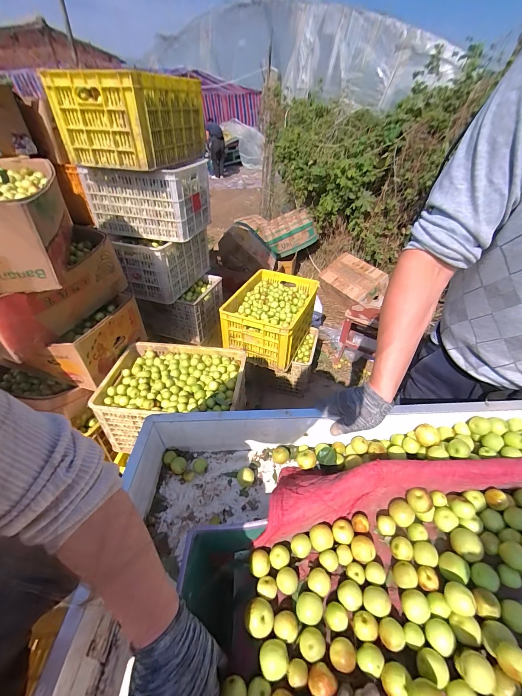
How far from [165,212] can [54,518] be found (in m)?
1.26

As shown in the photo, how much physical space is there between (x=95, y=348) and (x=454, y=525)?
1.08 m

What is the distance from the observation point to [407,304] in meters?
0.51

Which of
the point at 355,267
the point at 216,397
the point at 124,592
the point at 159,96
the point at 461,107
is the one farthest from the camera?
the point at 355,267

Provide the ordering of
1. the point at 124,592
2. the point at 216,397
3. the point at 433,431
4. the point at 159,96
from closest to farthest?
the point at 124,592 → the point at 433,431 → the point at 216,397 → the point at 159,96

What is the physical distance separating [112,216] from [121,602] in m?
1.47

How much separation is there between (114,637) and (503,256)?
0.82m

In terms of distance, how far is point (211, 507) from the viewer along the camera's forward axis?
0.56 m

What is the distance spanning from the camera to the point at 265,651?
37.8cm

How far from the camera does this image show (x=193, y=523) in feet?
1.76

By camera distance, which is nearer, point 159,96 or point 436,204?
point 436,204

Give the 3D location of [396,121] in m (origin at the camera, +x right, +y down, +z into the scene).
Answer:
(0.970, -1.622, 2.148)

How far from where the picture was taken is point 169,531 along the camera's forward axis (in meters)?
0.53

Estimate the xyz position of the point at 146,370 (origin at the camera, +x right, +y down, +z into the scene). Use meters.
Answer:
(-0.436, 0.087, 1.140)

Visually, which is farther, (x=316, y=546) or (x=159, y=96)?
(x=159, y=96)

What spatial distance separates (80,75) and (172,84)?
0.985 feet

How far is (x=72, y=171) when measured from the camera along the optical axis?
4.312 feet

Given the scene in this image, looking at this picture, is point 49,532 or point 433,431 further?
point 433,431

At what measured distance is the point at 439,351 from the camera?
0.73m

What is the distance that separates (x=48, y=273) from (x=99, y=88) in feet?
2.34

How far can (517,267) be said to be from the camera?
47.7 centimetres

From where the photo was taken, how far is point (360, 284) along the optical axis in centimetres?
255.9

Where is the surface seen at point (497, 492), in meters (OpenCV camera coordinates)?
(0.380, 0.232, 0.480)
